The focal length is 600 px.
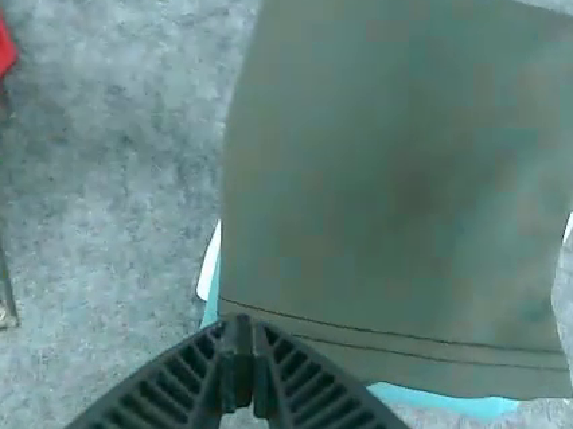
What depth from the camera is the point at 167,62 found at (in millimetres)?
297

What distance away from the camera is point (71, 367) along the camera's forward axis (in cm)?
27.6

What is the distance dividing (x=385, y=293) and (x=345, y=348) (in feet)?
0.089

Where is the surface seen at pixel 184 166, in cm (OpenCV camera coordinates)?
(-4.9, -2.3, 29.6)

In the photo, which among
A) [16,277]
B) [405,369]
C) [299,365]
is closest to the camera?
[299,365]

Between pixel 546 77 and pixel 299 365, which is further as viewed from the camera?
pixel 546 77

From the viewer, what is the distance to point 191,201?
0.295 m

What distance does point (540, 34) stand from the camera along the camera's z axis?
0.249 meters

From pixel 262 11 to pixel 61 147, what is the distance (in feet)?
0.372

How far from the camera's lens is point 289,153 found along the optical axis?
0.242 m

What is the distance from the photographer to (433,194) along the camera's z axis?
24.4 centimetres

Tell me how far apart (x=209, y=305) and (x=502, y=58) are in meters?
0.162

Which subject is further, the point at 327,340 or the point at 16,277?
the point at 16,277

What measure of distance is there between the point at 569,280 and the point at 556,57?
0.145m

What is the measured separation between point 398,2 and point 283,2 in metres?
0.048

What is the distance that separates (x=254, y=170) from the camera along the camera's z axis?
0.241m

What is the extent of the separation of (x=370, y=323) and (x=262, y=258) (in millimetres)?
50

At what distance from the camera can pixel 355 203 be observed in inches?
9.52

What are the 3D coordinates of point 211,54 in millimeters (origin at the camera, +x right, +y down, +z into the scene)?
(-37, -79, 302)

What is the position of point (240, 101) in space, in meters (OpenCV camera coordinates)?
(-0.019, -0.045, 0.244)

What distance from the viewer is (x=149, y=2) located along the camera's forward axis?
0.978 ft

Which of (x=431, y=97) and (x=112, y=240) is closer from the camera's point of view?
(x=431, y=97)

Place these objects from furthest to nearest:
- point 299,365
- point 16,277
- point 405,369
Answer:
point 16,277
point 405,369
point 299,365
